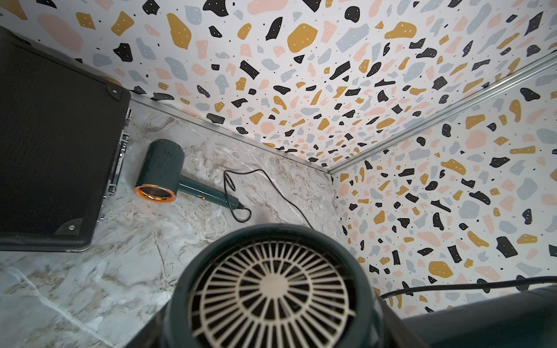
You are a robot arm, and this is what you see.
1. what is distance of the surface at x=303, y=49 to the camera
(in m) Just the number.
0.460
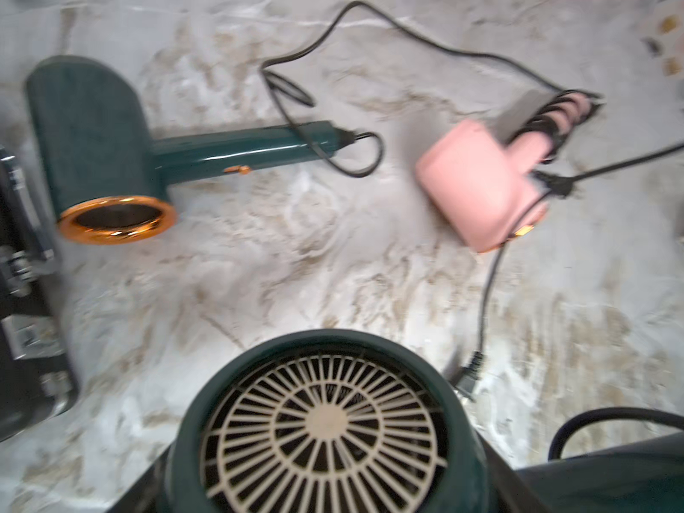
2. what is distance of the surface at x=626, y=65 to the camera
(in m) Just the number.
0.490
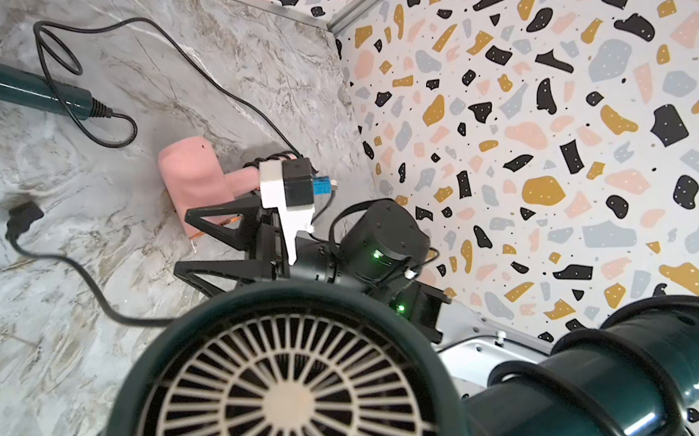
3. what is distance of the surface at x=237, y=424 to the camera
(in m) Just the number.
0.068
